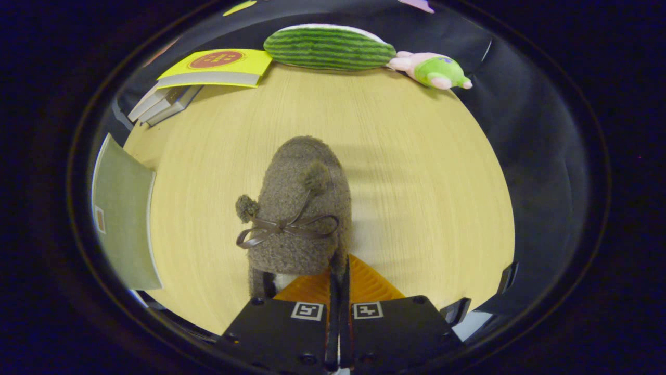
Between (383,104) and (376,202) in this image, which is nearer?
(376,202)

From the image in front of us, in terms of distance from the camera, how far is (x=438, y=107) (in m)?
0.29

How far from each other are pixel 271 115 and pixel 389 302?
0.29 meters

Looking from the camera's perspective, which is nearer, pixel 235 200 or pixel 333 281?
pixel 333 281

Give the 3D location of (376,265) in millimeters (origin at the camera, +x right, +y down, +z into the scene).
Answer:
(41, 88, 166)

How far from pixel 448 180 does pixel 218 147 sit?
0.35 meters

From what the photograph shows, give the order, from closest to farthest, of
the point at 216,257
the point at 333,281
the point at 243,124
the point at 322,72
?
the point at 333,281 < the point at 216,257 < the point at 243,124 < the point at 322,72

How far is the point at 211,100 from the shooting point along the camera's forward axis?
246mm

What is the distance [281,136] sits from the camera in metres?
0.21

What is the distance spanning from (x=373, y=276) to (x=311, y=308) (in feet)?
0.18

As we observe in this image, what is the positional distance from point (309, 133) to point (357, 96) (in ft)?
0.46

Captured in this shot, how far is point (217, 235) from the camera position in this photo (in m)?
0.16

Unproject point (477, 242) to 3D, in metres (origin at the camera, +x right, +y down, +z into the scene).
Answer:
(0.209, 0.083, 0.183)

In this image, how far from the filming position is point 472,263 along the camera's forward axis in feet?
0.56

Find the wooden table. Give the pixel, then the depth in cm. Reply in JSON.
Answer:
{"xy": [417, 156], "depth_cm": 22.3}

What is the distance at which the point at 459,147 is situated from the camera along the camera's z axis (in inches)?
9.69

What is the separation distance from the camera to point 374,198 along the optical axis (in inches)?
7.64

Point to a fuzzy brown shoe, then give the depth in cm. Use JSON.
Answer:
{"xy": [301, 208], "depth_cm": 11.3}

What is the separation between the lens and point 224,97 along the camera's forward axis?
9.79 inches
